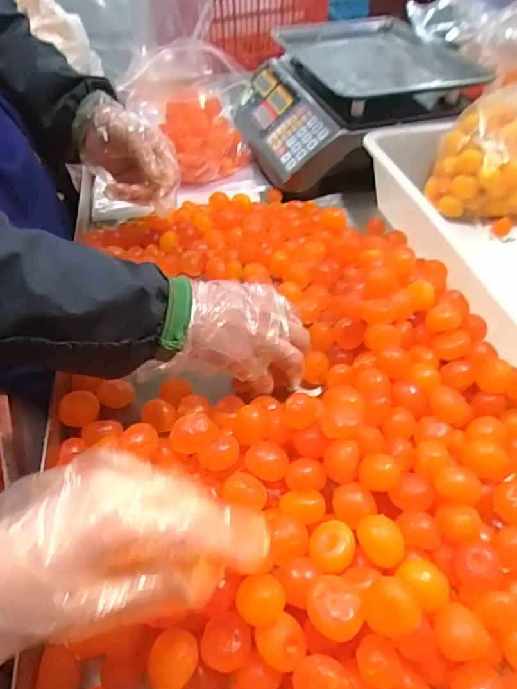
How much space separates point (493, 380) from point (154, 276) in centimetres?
29.5

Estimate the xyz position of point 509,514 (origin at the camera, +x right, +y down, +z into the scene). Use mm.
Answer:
(183, 124, 362)

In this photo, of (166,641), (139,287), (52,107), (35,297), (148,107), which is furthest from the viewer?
(148,107)

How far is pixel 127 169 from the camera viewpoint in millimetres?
614

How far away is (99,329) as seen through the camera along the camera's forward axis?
36.0cm

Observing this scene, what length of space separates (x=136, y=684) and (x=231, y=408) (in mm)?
211

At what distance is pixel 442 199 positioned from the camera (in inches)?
26.36

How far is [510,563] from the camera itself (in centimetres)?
33.9

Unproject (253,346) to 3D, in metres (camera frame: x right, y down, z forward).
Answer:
(-0.004, 0.001, 0.424)

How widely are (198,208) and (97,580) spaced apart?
1.740 feet

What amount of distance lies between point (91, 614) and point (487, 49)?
83.6cm

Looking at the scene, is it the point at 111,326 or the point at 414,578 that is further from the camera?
the point at 111,326

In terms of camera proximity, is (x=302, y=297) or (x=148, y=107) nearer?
(x=302, y=297)

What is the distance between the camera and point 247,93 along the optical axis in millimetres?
842

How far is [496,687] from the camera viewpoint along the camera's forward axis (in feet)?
0.95

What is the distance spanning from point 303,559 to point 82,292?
239 millimetres

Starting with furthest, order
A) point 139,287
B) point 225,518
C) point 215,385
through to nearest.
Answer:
1. point 215,385
2. point 139,287
3. point 225,518

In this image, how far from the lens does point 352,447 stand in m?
0.37

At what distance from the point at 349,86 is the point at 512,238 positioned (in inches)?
12.07

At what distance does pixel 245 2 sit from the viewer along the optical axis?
1251 mm

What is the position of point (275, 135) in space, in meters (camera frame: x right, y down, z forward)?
(0.026, -0.320, 0.760)

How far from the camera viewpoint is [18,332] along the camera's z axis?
0.34 meters

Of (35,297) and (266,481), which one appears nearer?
(35,297)
